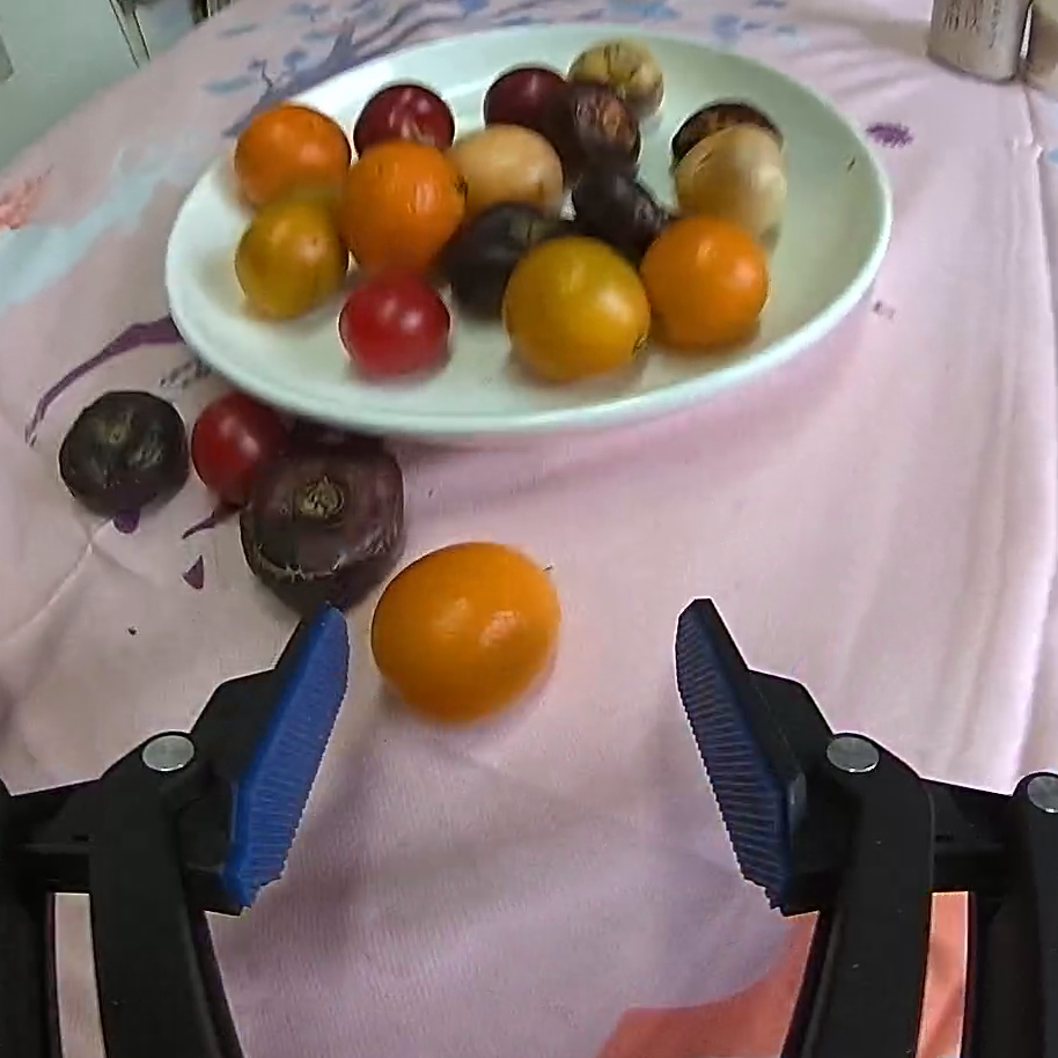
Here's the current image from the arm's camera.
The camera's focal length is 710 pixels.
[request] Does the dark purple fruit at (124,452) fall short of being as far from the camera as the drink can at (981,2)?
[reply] Yes.
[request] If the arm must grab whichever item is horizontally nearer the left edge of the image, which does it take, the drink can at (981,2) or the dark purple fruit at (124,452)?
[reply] The dark purple fruit.
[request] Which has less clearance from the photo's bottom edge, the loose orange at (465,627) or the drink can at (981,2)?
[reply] The loose orange.
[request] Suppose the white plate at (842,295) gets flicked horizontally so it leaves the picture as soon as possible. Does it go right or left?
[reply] Right.
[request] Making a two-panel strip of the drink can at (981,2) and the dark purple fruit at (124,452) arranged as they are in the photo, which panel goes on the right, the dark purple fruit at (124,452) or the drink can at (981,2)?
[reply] The drink can.
